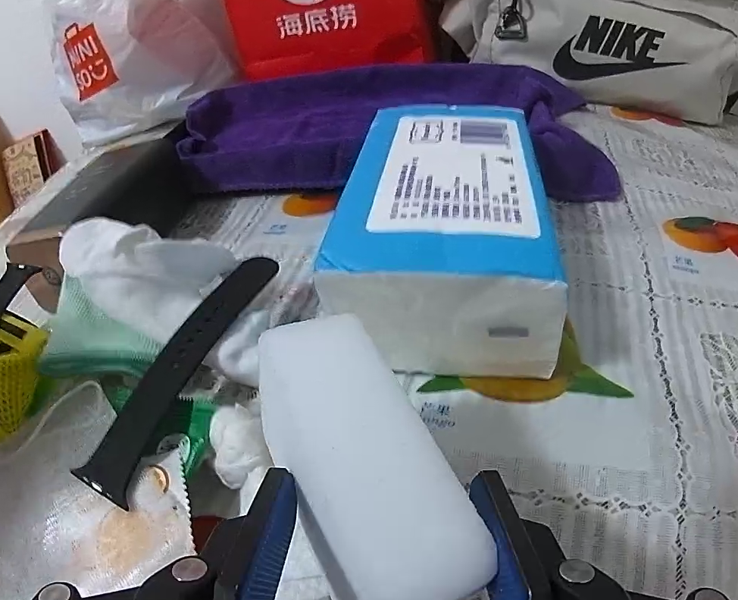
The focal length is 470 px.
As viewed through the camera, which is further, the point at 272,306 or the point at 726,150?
the point at 726,150

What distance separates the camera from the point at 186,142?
0.39 metres

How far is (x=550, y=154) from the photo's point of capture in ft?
0.87

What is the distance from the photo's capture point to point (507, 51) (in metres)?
0.41

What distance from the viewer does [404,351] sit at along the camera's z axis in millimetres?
181

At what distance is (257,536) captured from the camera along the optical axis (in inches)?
3.05

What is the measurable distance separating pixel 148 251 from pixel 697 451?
9.71 inches

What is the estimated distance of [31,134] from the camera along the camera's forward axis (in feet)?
2.50

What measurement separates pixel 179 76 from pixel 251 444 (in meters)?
0.51

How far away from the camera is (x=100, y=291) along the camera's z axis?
0.18 metres

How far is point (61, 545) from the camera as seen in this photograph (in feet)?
0.47

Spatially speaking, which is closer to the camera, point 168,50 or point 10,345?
point 10,345

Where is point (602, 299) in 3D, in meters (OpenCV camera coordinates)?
(0.114, -0.003, 0.208)

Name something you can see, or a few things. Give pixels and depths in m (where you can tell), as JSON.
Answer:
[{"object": "clear plastic bag", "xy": [85, 519]}, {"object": "purple towel", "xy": [344, 134]}, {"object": "black strap", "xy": [177, 370], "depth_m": 0.170}, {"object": "Nike bag", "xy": [599, 36], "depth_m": 0.367}, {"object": "white sponge block", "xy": [364, 475], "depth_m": 0.096}, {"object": "blue tissue pack", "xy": [450, 227], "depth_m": 0.166}]

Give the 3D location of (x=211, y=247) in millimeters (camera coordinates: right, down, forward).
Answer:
(-81, -28, 230)

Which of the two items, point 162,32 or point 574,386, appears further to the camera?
point 162,32

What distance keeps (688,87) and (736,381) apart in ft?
1.21

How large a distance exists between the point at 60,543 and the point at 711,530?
25.5cm
